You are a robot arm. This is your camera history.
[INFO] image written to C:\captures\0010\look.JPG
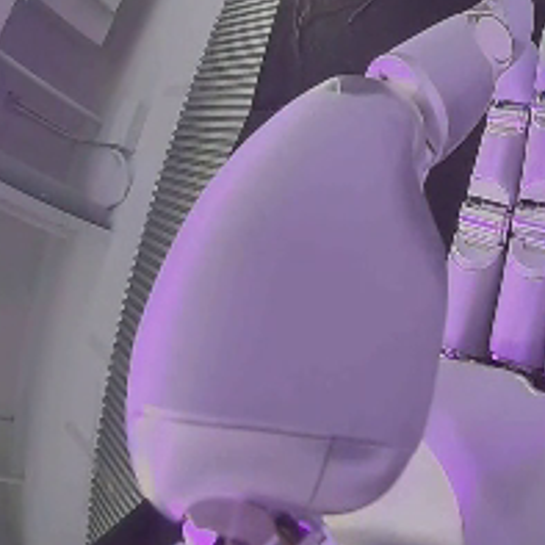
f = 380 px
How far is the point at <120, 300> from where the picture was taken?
1.44m, roughly.
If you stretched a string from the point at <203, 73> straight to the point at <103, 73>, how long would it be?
Somewhere around 0.73m.
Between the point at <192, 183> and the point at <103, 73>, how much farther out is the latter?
0.51m farther.
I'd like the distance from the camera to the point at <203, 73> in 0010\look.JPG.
I'd estimate 1.40m.
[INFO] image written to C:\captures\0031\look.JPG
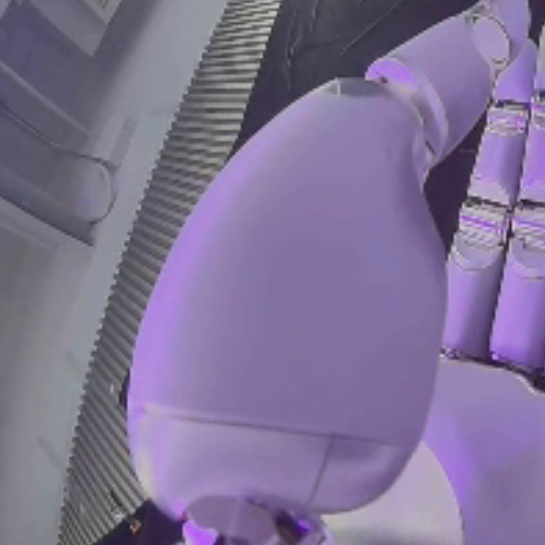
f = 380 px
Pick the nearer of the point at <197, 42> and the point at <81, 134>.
I'd say the point at <197, 42>.
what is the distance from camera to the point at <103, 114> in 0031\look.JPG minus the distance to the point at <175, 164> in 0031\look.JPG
Approximately 0.44m.
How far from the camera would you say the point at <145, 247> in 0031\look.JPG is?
It's roughly 1.33m from the lens.
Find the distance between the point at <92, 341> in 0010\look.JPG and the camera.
Its depth is about 1.54m.
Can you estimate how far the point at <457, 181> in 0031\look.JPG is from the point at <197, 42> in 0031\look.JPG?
1.30m
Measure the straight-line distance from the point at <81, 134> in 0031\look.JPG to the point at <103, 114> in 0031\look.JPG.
About 0.13m apart.
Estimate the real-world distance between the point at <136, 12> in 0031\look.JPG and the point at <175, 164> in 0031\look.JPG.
That's roughly 0.98m.
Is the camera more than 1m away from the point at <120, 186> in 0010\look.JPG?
yes
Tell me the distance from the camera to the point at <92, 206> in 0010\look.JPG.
Roughly 1.72m from the viewpoint.
